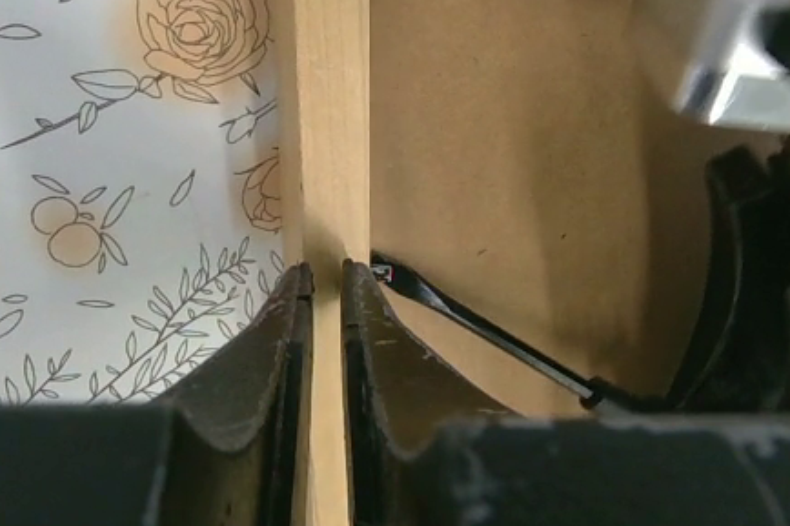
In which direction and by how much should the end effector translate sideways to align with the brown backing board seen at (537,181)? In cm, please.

Right 5.3 cm.

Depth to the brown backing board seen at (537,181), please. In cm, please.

17.9 cm.

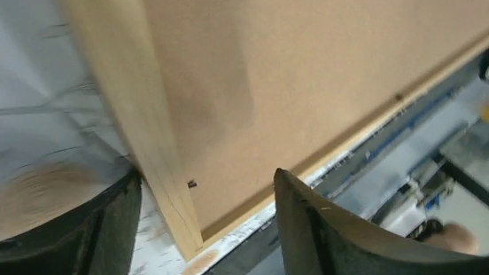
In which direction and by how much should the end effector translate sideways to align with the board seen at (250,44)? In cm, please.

Right 1.7 cm.

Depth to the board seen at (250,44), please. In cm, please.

13.2 cm.

